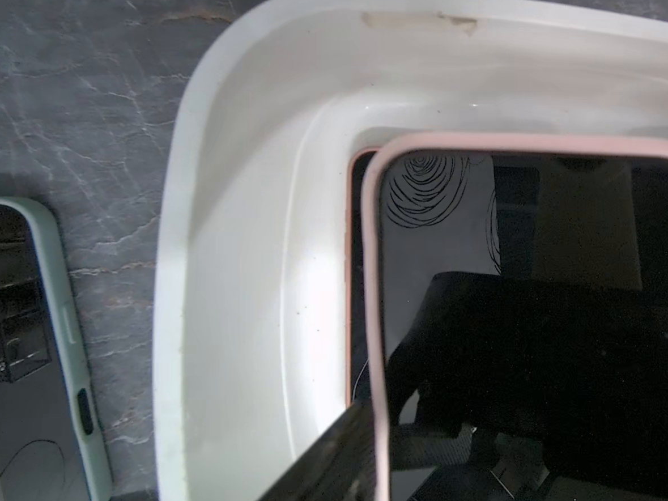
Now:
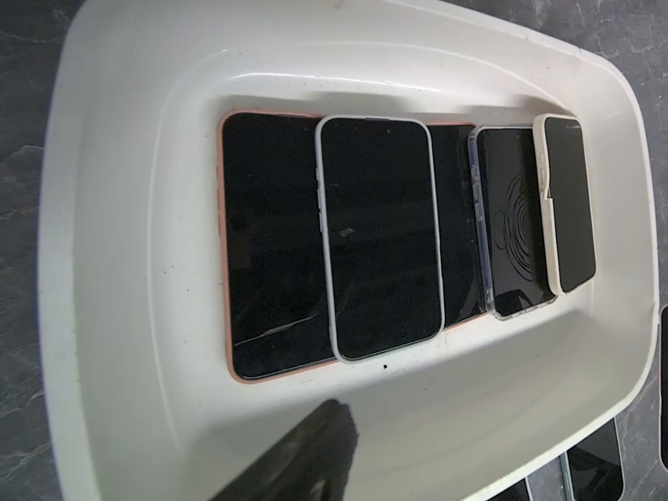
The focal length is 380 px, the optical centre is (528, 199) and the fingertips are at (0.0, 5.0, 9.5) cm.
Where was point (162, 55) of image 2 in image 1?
[291, 100]
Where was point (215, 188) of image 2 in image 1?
[343, 231]
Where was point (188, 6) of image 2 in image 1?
[306, 51]
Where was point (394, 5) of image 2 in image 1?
[539, 25]
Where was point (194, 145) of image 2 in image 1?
[330, 183]
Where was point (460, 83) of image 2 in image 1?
[624, 102]
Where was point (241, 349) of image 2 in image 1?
[358, 397]
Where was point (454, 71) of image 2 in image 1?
[618, 90]
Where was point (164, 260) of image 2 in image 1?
[297, 299]
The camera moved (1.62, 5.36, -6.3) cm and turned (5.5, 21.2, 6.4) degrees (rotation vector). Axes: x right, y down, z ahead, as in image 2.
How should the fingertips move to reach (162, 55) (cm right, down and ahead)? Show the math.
Same point in image 1: (291, 100)
Lens distortion: small
Corrected for the turn = (291, 100) rotated by (-5.5, -21.2, -6.4) degrees = (18, 153)
Parallax in x = 18 - 162 = -144 px
Pixels from centre = 18 - 528 = -510 px
Depth = (focal length · move right - pixels from centre · move ahead) / parallax = (380 · 1.62 - (-510) · (-6.3)) / (-144) = (615.6 - 3213) / (-144) = -2597.4 / (-144) = 18.0 cm
Right of the camera ≈ -17.4 cm
Down from the camera ≈ -6.4 cm
Offset = (right, down, depth) - fingertips = (-17.4, -6.4, 18.0) - (0.0, 5.0, 9.5) = (-17.4, -11.4, 8.5) cm
Would the fingertips close on that exact spot? no
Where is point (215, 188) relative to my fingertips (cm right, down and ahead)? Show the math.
Same point in image 1: (343, 231)
Lens distortion: small
Corrected for the turn = (343, 231) rotated by (-5.5, -21.2, -6.4) degrees = (122, 322)
Parallax in y = 322 - 188 = 134 px
Pixels from centre = 322 - 199 = 123 px
Depth = (focal length · move down - pixels from centre · move ahead) / parallax = (380 · 5.36 - 123 · (-6.3)) / 134 = (2036.8 - (-774.9)) / 134 = 2811.7 / 134 = 21.0 cm
Right of the camera = (x - centre x) · depth / focal length = (215 - 528) · 21.0 / 380 = -17.3 cm
Down from the camera = (y - centre y) · depth / focal length = (188 - 199) · 21.0 / 380 = -0.6 cm
Offset = (right, down, depth) - fingertips = (-17.3, -0.6, 21.0) - (0.0, 5.0, 9.5) = (-17.3, -5.6, 11.5) cm
Would the fingertips close on that exact spot? no
